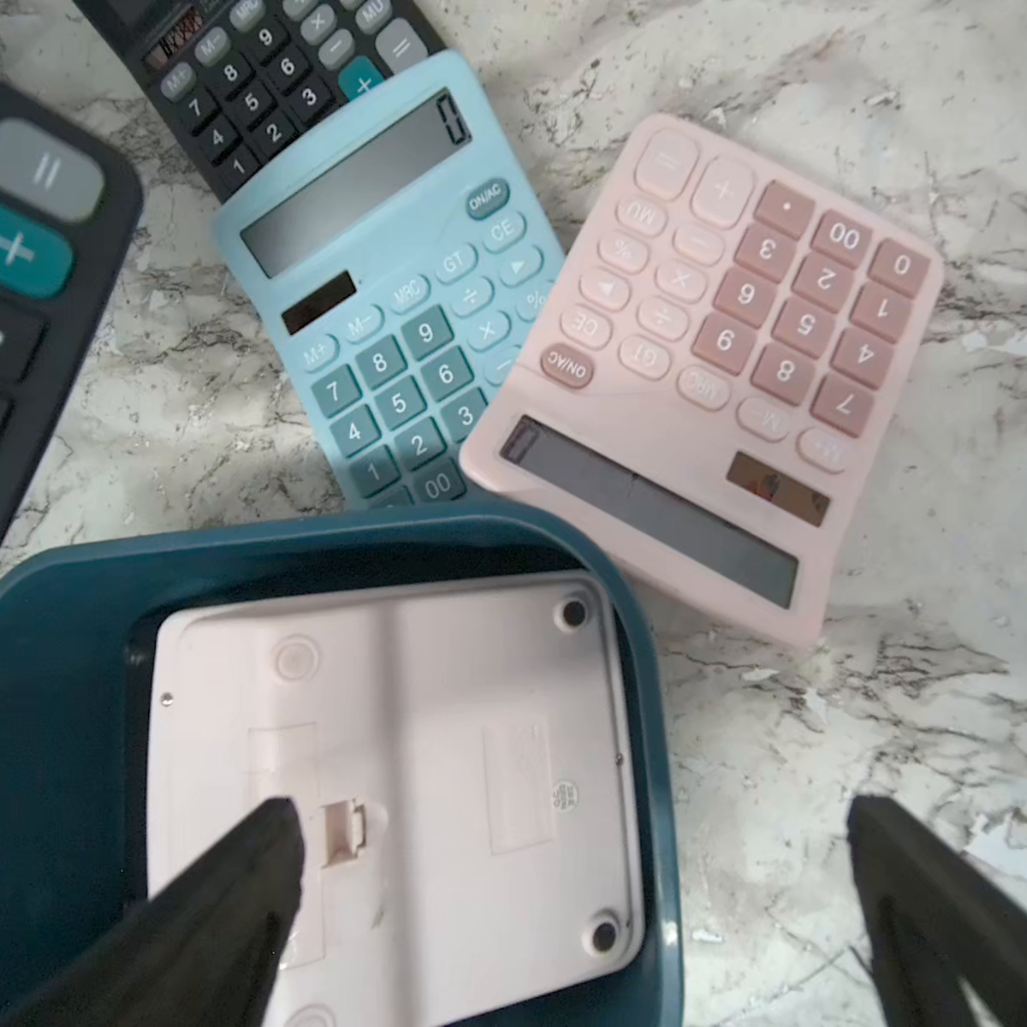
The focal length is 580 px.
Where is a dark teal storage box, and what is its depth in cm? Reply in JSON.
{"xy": [40, 832], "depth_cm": 21.7}
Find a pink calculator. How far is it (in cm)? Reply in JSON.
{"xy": [691, 412], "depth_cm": 18.6}
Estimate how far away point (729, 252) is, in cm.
19.3
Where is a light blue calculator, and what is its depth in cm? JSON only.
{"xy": [388, 240], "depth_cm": 21.6}
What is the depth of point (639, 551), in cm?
16.8
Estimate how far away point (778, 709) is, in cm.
20.3
